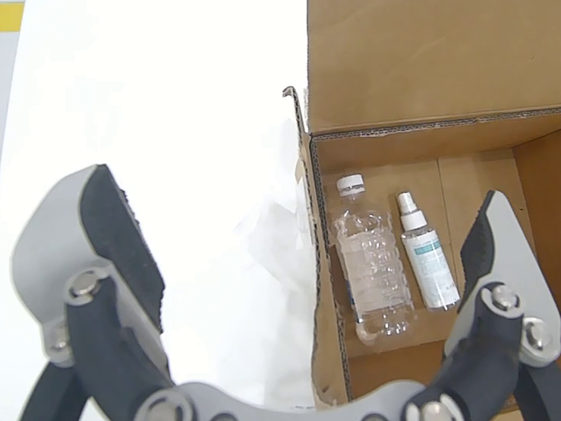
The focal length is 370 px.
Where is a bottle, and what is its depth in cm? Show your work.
Position in the image: (440, 293)
Opposite edges: (403, 192), (446, 309)
Apparent size = sqrt((446 - 403)^2 + (309 - 192)^2) = 125 px
True size: about 14.0 cm
Distance = focal length * true size / apparent size = 370 * 14.0 / 125 = 41.4 cm
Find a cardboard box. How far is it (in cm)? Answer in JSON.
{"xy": [450, 84], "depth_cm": 28.2}
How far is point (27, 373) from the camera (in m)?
0.384
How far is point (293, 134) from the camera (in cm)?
46.0
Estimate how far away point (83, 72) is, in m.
0.446
